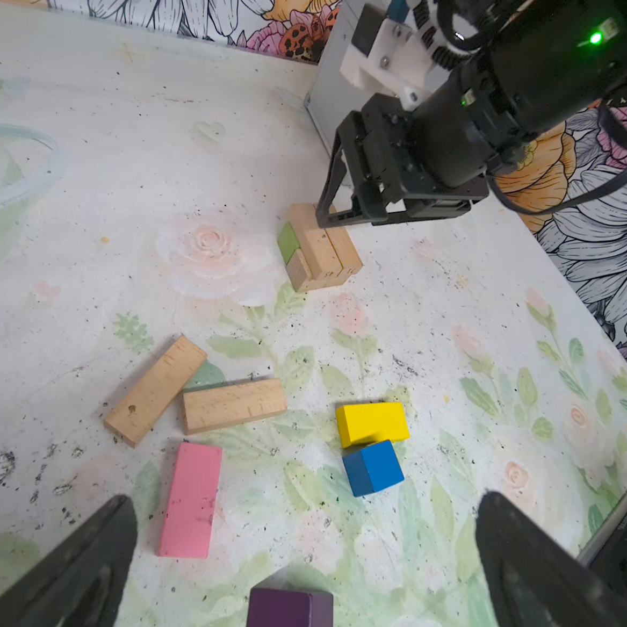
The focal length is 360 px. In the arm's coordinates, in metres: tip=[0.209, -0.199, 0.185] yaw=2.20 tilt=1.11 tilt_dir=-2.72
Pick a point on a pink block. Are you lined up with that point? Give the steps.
Pink block: at (194, 484)
Where the gripper would land if lowered vertically: (200, 553)
Error right in the picture: about -0.010 m
Error up in the picture: about 0.034 m
Picture right, in the arm's axes = (cos(yaw), sin(yaw)) = (cos(2.20), sin(2.20)) = (-0.589, 0.808)
Picture up, in the arm's axes = (-sin(yaw), cos(yaw)) = (-0.808, -0.589)
Move = error right * picture right + error up * picture up = -0.010 * (-0.589, 0.808) + 0.034 * (-0.808, -0.589) = (-0.022, -0.028) m
Goal = tip + move = (0.209, -0.199) + (-0.022, -0.028) = (0.187, -0.227) m
Distance to move = sqrt((-0.022)^2 + (-0.028)^2) = 0.036 m
Lined up (within 0.02 m)? 0.036 >= 0.02, so no
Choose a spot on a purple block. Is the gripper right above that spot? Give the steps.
Purple block: at (287, 616)
Where the gripper would land if lowered vertically: (200, 553)
Error right in the picture: about 0.053 m
Error up in the picture: about -0.029 m
Picture right, in the arm's axes = (cos(yaw), sin(yaw)) = (cos(2.20), sin(2.20)) = (-0.589, 0.808)
Picture up, in the arm's axes = (-sin(yaw), cos(yaw)) = (-0.808, -0.589)
Move = error right * picture right + error up * picture up = 0.053 * (-0.589, 0.808) + (-0.029) * (-0.808, -0.589) = (-0.008, 0.060) m
Goal = tip + move = (0.209, -0.199) + (-0.008, 0.060) = (0.201, -0.139) m
Distance to move = sqrt((-0.008)^2 + 0.060^2) = 0.061 m
Lined up (within 0.02 m)? 0.061 >= 0.02, so no
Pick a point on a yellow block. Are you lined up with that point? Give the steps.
Yellow block: at (370, 422)
Where the gripper would land if lowered vertically: (200, 553)
Error right in the picture: about 0.124 m
Error up in the picture: about 0.088 m
Picture right, in the arm's axes = (cos(yaw), sin(yaw)) = (cos(2.20), sin(2.20)) = (-0.589, 0.808)
Picture up, in the arm's axes = (-sin(yaw), cos(yaw)) = (-0.808, -0.589)
Move = error right * picture right + error up * picture up = 0.124 * (-0.589, 0.808) + 0.088 * (-0.808, -0.589) = (-0.144, 0.048) m
Goal = tip + move = (0.209, -0.199) + (-0.144, 0.048) = (0.065, -0.151) m
Distance to move = sqrt((-0.144)^2 + 0.048^2) = 0.152 m
Lined up (within 0.02 m)? 0.152 >= 0.02, so no
